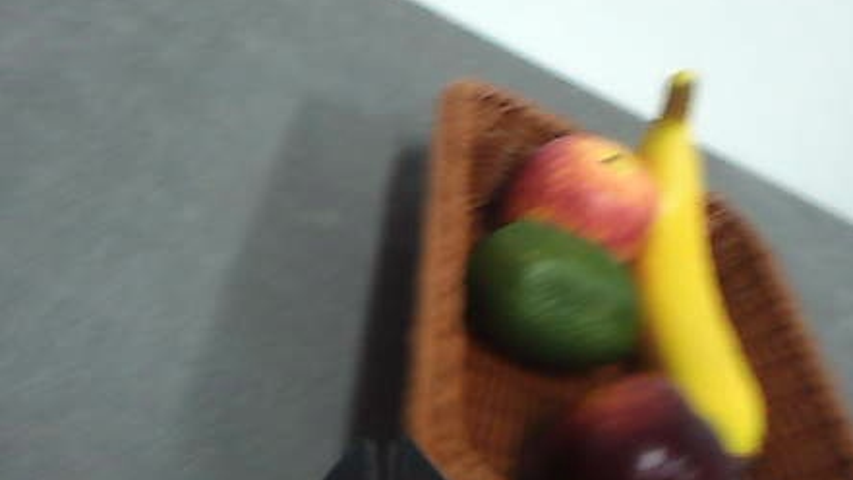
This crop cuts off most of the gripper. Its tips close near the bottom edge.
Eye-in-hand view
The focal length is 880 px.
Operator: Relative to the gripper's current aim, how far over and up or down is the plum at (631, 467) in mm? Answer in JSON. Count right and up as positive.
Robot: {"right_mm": 79, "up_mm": -94}
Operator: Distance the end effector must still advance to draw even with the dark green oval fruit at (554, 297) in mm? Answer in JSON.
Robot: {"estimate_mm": 212}
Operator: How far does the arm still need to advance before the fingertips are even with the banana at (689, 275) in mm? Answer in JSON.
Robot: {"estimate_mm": 270}
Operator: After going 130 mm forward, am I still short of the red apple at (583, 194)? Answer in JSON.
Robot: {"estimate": true}
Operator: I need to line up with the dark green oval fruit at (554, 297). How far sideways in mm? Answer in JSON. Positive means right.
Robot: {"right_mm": 66}
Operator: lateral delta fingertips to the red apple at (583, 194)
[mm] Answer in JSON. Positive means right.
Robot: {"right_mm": 88}
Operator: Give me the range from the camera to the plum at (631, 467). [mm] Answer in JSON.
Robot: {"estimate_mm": 287}
